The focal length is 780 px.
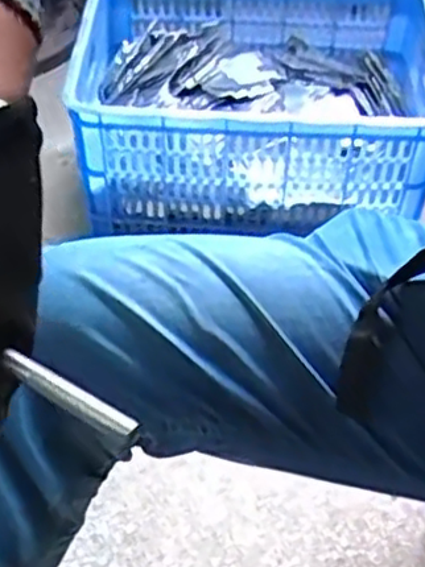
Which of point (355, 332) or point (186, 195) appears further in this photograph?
point (186, 195)

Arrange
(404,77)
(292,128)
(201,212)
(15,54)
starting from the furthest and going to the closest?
1. (404,77)
2. (201,212)
3. (292,128)
4. (15,54)

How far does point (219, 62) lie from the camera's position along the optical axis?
1090 millimetres

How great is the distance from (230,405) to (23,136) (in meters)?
0.262

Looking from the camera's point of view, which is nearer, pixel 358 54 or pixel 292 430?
pixel 292 430

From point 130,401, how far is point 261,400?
8.6 cm

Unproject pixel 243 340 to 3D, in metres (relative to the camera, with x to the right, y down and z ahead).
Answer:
(0.020, 0.037, 0.500)

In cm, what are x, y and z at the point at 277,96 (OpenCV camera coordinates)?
(8.4, -23.7, 103.6)

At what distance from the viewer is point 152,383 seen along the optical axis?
1.641 ft

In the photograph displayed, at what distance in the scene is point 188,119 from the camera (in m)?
0.929

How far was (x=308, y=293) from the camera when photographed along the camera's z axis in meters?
0.510

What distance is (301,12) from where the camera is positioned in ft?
3.624

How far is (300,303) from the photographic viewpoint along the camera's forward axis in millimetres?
507

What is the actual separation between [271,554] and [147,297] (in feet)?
1.414

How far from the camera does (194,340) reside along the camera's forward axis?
0.496m

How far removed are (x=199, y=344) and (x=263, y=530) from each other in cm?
41.1

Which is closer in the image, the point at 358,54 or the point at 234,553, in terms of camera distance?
the point at 234,553

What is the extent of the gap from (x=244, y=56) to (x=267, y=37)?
0.047 meters

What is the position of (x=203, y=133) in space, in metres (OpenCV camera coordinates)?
(-0.010, -0.173, 0.941)

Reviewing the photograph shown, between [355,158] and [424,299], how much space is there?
48.3 cm

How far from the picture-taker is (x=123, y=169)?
982 millimetres

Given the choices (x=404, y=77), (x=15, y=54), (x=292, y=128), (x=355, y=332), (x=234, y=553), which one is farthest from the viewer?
(x=404, y=77)

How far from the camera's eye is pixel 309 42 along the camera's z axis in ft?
3.701
